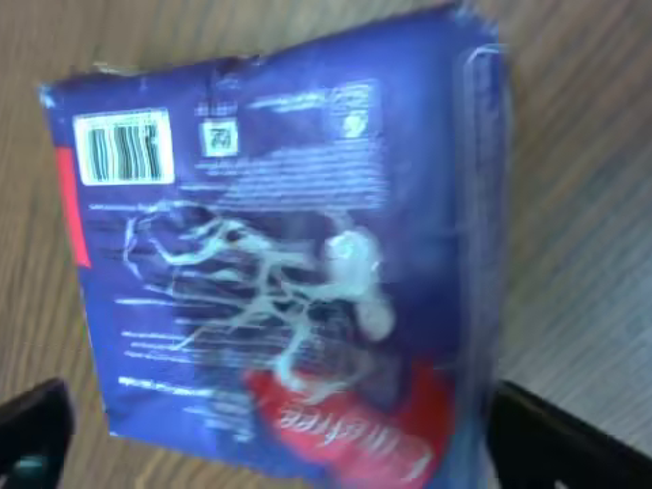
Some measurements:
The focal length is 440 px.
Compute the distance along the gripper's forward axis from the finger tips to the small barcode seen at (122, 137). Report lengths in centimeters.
6.9

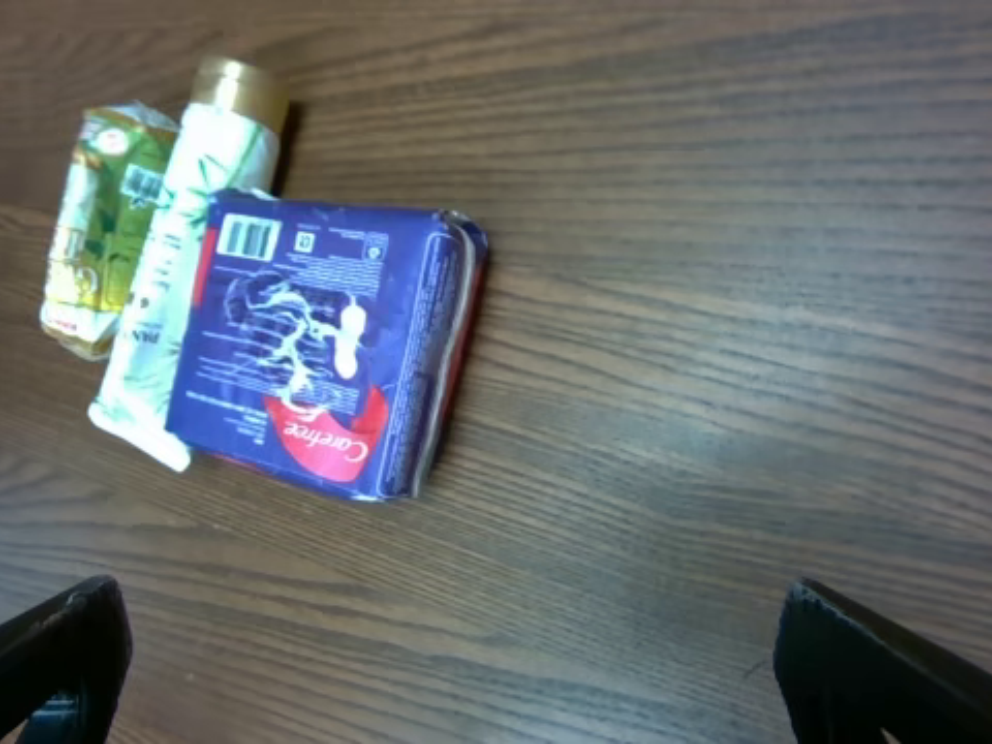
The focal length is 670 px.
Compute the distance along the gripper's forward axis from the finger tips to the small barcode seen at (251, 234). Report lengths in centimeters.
22.4

